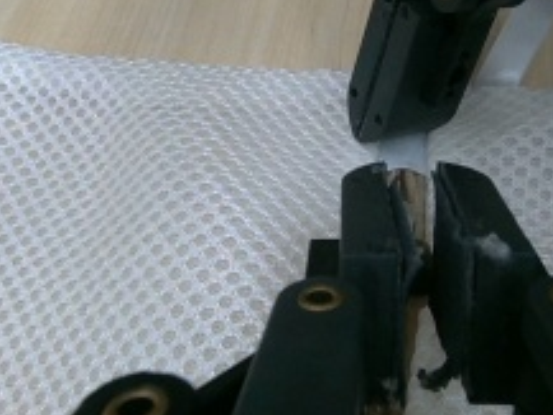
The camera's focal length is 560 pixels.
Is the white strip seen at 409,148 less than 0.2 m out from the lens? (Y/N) Y
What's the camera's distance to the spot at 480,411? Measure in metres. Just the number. 0.104
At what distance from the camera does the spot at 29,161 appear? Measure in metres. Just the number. 0.154
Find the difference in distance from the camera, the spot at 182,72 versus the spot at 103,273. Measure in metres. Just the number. 0.022
